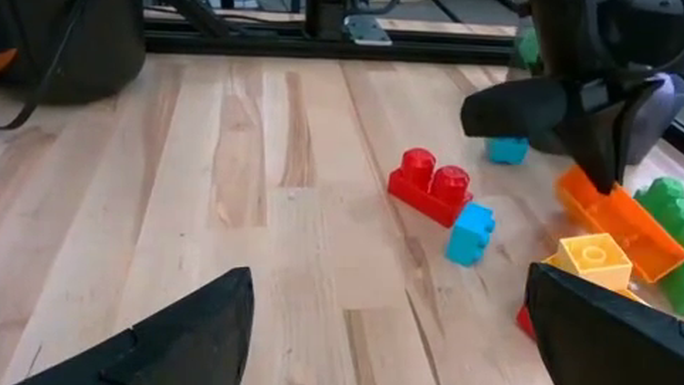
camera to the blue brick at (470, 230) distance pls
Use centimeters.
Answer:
about 31.1 centimeters
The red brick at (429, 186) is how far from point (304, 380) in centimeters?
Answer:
about 18.5 centimeters
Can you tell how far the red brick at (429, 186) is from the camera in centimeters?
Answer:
about 37.0 centimeters
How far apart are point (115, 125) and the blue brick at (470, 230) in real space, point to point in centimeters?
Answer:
about 33.4 centimeters
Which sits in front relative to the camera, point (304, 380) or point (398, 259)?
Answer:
point (304, 380)
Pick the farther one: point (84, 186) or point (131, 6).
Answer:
point (131, 6)
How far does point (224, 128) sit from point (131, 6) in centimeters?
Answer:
about 14.2 centimeters
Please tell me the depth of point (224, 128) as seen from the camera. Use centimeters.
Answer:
about 45.0 centimeters
